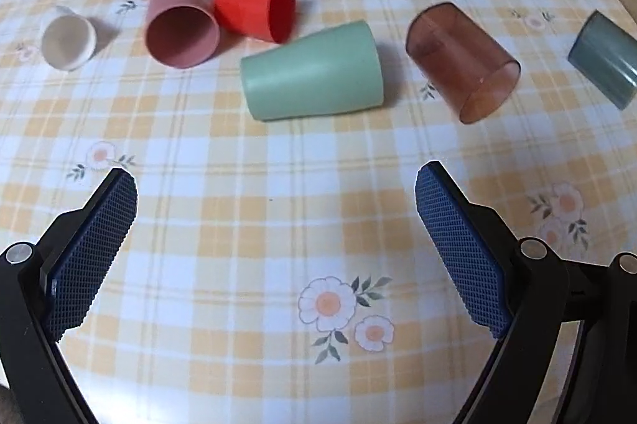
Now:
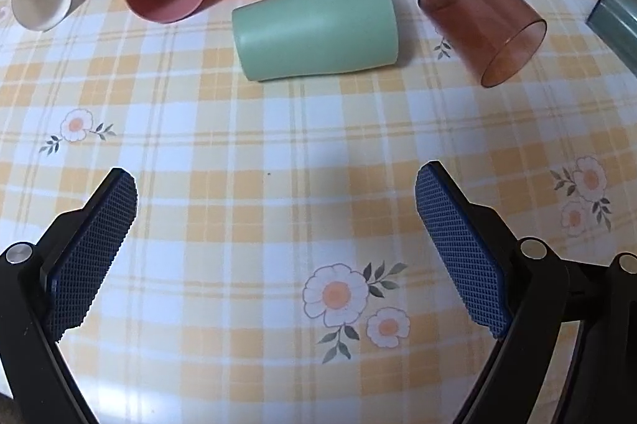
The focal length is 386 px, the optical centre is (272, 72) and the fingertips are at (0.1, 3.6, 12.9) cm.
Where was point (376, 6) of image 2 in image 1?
[365, 55]
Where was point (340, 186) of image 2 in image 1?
[333, 210]
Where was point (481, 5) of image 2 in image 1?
[461, 51]
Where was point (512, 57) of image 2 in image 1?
[491, 96]
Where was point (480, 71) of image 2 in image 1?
[458, 110]
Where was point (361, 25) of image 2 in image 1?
[352, 71]
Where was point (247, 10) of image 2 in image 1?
[254, 59]
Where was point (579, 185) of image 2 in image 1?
[555, 208]
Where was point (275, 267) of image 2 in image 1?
[274, 279]
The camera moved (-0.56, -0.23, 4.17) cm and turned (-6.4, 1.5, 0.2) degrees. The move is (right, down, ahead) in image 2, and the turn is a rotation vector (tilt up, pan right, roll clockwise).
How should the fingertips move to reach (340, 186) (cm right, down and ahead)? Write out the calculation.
Match in image 1: (333, 210)
Lens distortion: too large to triangulate
Depth by eye ≈ 23.5 cm
Right of the camera ≈ 4.3 cm
Down from the camera ≈ 7.3 cm
Offset = (right, down, depth) − fingertips = (4.3, 7.3, 23.5) − (0.1, 3.6, 12.9) = (4.2, 3.7, 10.6) cm
Between the fingers? no
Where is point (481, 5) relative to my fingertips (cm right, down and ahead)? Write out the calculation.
Match in image 1: (461, 51)
Lens distortion: too large to triangulate
Depth by eye ≈ 23.9 cm
Right of the camera ≈ 14.7 cm
Down from the camera ≈ -4.6 cm
Offset = (right, down, depth) − fingertips = (14.7, -4.6, 23.9) − (0.1, 3.6, 12.9) = (14.6, -8.2, 11.0) cm
Between the fingers? no
